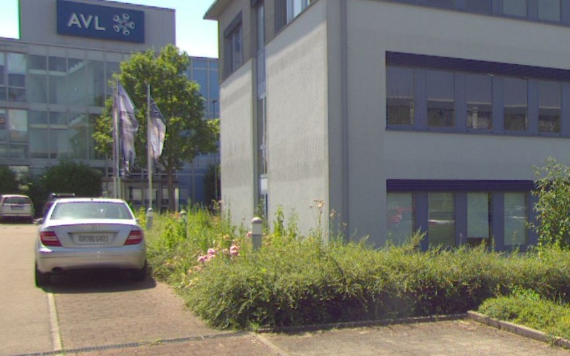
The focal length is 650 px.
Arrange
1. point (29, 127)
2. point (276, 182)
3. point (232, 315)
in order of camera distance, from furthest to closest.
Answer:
1. point (29, 127)
2. point (276, 182)
3. point (232, 315)

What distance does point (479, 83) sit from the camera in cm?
1777

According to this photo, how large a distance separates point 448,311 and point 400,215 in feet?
29.3

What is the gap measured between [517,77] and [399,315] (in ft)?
41.4

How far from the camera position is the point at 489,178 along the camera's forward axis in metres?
17.5

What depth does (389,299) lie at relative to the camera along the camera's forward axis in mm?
7979

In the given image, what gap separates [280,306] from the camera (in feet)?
24.0

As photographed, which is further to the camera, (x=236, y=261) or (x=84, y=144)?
(x=84, y=144)

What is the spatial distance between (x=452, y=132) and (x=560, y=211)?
5757 millimetres

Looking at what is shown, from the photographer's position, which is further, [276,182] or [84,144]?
[84,144]

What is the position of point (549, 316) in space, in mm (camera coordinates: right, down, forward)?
(2931, 1479, 6835)

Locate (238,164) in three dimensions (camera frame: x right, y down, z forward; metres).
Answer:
(-1.69, -0.47, 25.67)

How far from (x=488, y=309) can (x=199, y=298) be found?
362 centimetres

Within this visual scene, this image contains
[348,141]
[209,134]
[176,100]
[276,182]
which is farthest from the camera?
[209,134]

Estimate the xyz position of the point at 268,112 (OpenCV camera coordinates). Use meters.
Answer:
(-0.44, -2.01, 21.37)

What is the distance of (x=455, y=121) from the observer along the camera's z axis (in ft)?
57.2

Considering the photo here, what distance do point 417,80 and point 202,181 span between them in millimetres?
34905

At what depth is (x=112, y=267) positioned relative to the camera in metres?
11.4

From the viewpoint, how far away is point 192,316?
26.7 ft

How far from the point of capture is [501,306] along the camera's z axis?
300 inches

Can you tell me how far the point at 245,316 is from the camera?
7.52m

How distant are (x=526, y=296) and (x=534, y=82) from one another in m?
12.0

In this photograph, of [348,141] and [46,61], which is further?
[46,61]
